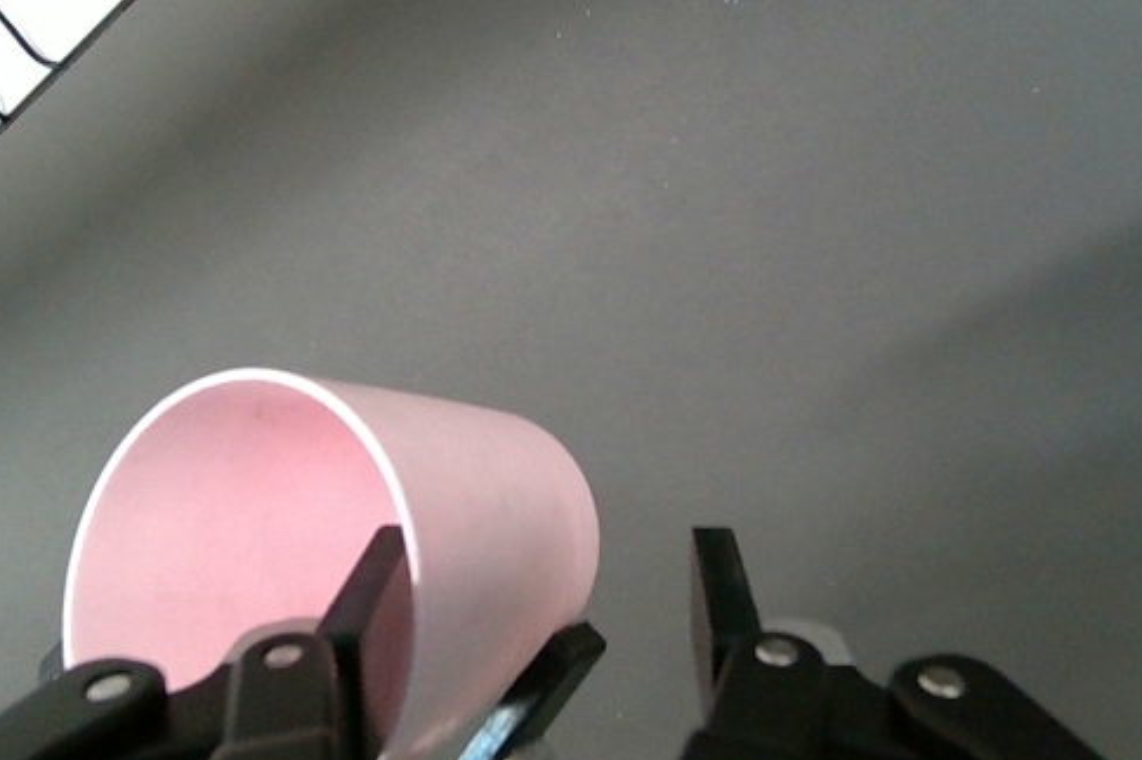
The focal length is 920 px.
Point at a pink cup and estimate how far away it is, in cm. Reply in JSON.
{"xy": [239, 506], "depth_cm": 19.7}
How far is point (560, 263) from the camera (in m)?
0.548
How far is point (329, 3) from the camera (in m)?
0.582
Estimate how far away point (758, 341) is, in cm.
51.0
